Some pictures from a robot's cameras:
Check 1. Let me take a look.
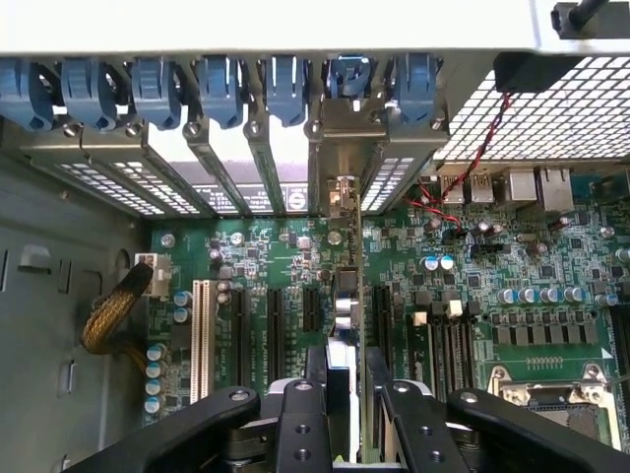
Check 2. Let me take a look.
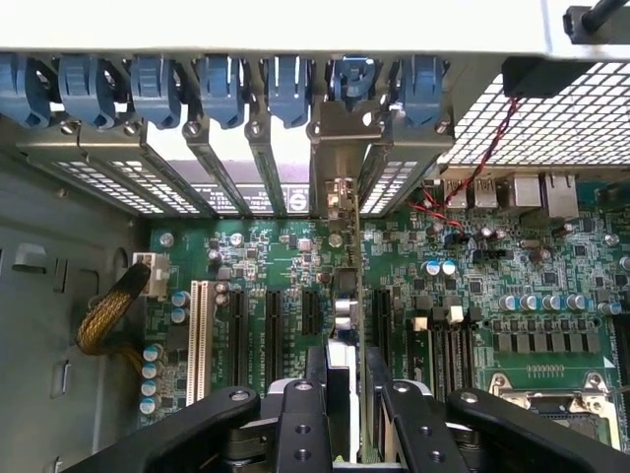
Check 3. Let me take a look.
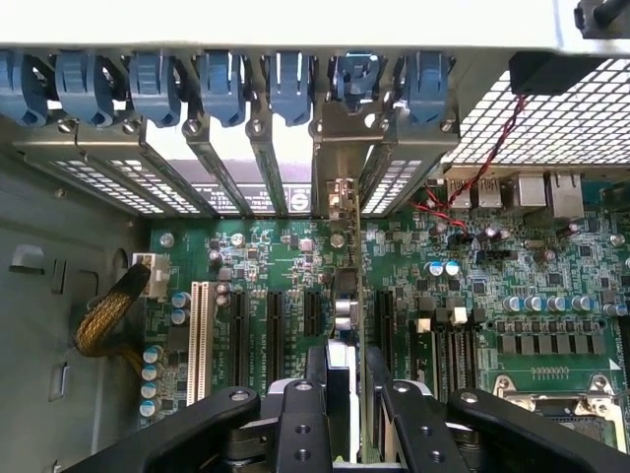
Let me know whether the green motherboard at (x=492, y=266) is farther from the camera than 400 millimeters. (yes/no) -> no
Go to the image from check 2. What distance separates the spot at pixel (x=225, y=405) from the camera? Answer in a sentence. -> The distance from the camera to the spot at pixel (x=225, y=405) is 95 millimeters.
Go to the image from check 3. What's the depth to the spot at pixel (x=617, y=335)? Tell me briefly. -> The spot at pixel (x=617, y=335) sits 223 millimeters from the camera.
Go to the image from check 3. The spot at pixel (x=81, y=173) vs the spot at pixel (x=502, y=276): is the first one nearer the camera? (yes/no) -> yes
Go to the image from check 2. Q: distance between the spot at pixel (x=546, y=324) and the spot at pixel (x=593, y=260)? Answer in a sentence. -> The real-world distance between the spot at pixel (x=546, y=324) and the spot at pixel (x=593, y=260) is approximately 51 millimeters.
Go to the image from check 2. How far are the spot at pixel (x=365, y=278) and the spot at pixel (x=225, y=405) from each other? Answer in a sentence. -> The segment joining the spot at pixel (x=365, y=278) and the spot at pixel (x=225, y=405) has a length of 145 millimeters.
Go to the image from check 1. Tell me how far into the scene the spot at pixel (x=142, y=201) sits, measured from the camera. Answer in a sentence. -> The distance from the camera to the spot at pixel (x=142, y=201) is 195 millimeters.
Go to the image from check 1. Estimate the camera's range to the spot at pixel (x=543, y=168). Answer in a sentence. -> Relative to the camera, the spot at pixel (x=543, y=168) sits at a depth of 212 millimeters.
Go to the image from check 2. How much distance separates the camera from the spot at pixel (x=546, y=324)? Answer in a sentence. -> The distance between the lens and the spot at pixel (x=546, y=324) is 224 millimeters.
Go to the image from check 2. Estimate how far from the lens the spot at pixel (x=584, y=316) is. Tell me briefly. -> The spot at pixel (x=584, y=316) sits 226 millimeters from the camera.
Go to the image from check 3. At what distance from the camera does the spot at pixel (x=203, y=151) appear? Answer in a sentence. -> From the lens, the spot at pixel (x=203, y=151) is about 134 millimeters away.
